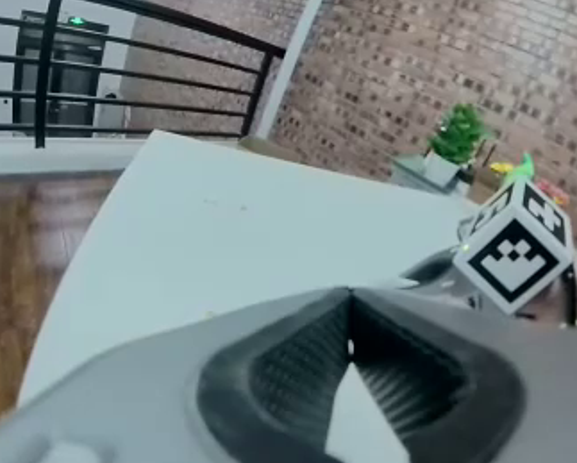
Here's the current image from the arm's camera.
Q1. Please identify which of the surface at x=304, y=129 and the surface at x=163, y=58 is nearest the camera.
A1. surface at x=304, y=129

Q2. Which has the larger distance to the camera, the surface at x=202, y=24 or the surface at x=470, y=247?
A2. surface at x=202, y=24

Q3. what is distance of the surface at x=190, y=101 to the camera
In m, please.
A3. 2.95

